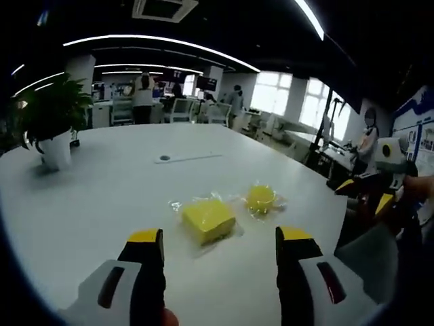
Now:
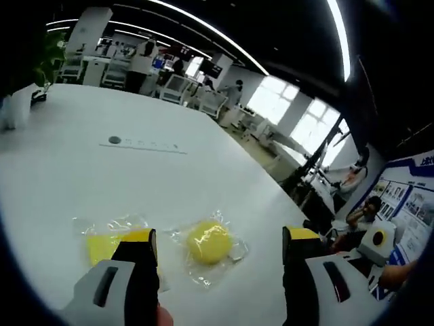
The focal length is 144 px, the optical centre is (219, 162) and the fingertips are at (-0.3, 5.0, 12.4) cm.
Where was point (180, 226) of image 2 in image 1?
[239, 193]
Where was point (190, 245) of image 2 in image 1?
[250, 201]
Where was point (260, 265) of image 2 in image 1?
[299, 211]
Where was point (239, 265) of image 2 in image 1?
[284, 212]
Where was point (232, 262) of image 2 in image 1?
[279, 211]
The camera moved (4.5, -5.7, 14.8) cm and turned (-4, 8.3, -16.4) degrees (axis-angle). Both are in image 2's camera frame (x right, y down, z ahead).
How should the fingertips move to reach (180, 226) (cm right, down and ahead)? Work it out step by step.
Match in image 1: (239, 193)
Lens distortion: too large to triangulate
Estimated depth ≈ 25.4 cm
Right of the camera ≈ -7.5 cm
Down from the camera ≈ 12.3 cm
Offset = (right, down, depth) − fingertips = (-7.5, 12.3, 25.4) − (-0.3, 5.0, 12.4) = (-7.2, 7.3, 13.0) cm
Is that point where the fingertips would close? no
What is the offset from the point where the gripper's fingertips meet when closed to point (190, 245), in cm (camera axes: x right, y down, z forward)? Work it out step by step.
Match in image 1: (250, 201)
Lens distortion: too large to triangulate
Estimated depth ≈ 20.5 cm
Right of the camera ≈ -4.7 cm
Down from the camera ≈ 13.6 cm
Offset = (right, down, depth) − fingertips = (-4.7, 13.6, 20.5) − (-0.3, 5.0, 12.4) = (-4.4, 8.6, 8.1) cm
Is that point where the fingertips would close? no
